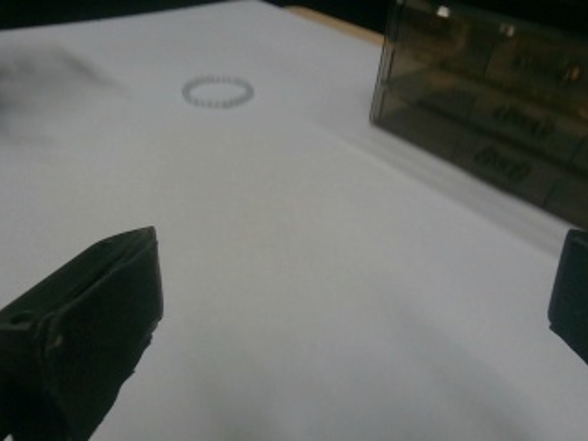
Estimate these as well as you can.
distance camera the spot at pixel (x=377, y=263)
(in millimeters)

Somewhere near 220 mm.

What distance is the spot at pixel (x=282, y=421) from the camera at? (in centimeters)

Estimated at 15.7 cm.

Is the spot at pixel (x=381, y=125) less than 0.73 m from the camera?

yes

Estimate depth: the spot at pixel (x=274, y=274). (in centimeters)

Somewhere near 21.3 cm.

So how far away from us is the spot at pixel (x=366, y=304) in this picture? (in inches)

Depth: 7.9 in.

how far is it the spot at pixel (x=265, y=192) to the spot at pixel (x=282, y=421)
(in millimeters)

Somewhere around 147 mm.

